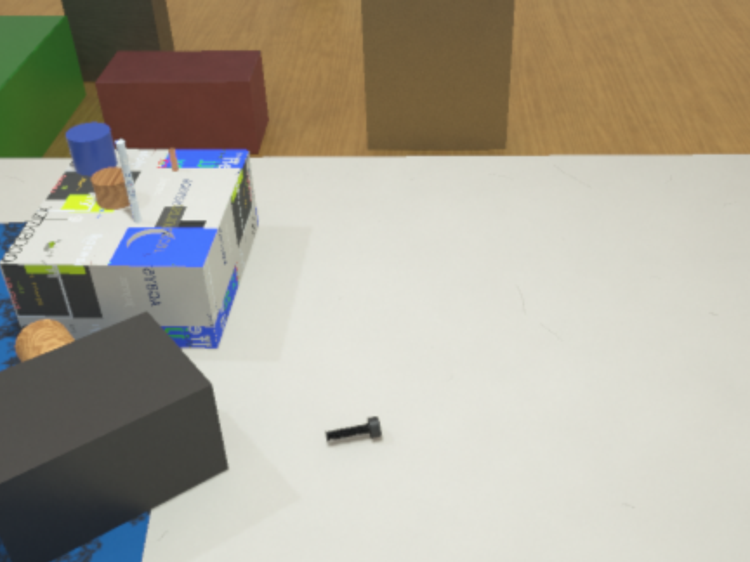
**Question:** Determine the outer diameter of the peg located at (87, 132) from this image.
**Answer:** 2.8 cm

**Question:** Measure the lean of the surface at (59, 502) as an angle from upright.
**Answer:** 0 deg

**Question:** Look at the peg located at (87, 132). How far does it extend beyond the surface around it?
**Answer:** 2.4 cm

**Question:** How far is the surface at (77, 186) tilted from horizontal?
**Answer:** 0 deg

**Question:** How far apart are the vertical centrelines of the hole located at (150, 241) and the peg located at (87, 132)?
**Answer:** 11.0 cm

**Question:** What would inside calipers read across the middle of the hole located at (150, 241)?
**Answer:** 2.8 cm

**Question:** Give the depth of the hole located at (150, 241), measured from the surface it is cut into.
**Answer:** 0.3 cm

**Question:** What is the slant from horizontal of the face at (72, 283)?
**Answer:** 90 deg

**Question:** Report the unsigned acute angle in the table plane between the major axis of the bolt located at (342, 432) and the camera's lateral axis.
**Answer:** 13 deg

